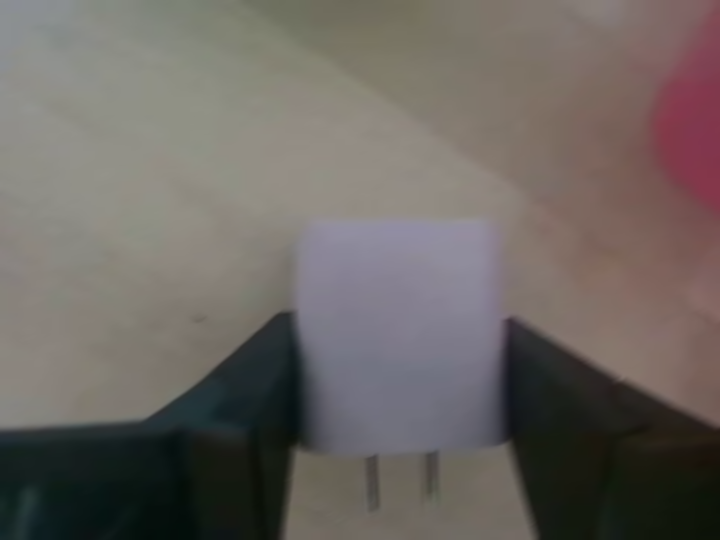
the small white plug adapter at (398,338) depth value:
9.1 cm
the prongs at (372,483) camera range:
11.0 cm
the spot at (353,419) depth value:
8.9 cm
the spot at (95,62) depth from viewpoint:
11.4 cm
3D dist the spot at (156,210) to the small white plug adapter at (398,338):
6.5 cm
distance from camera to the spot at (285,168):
11.6 cm
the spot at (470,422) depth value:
9.1 cm
